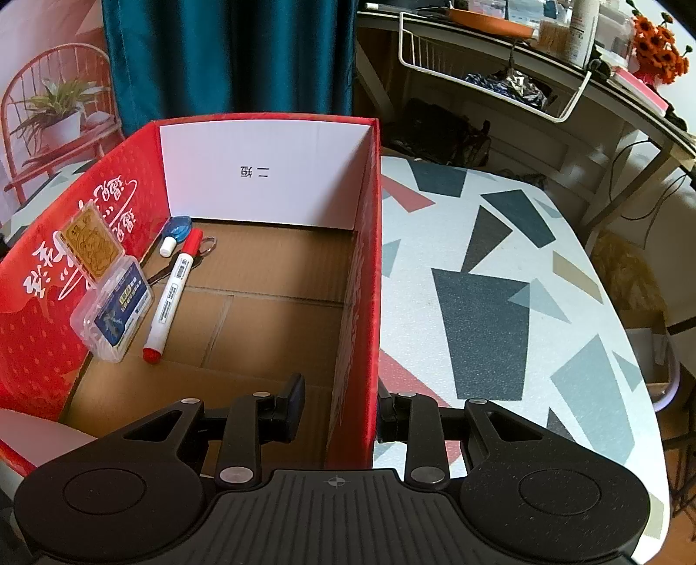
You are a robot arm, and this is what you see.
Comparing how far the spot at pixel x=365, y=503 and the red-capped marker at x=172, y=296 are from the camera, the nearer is the spot at pixel x=365, y=503.
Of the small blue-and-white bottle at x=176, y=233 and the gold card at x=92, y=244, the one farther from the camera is the small blue-and-white bottle.
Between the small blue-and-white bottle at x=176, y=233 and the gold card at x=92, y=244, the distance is 11.1 cm.
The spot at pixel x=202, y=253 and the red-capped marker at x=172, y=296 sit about 6.5 cm from each other.
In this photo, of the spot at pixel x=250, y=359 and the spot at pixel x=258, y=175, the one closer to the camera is the spot at pixel x=250, y=359.
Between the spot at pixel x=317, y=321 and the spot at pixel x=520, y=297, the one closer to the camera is the spot at pixel x=317, y=321.
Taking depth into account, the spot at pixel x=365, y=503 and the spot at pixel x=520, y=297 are 33.1 cm apart.
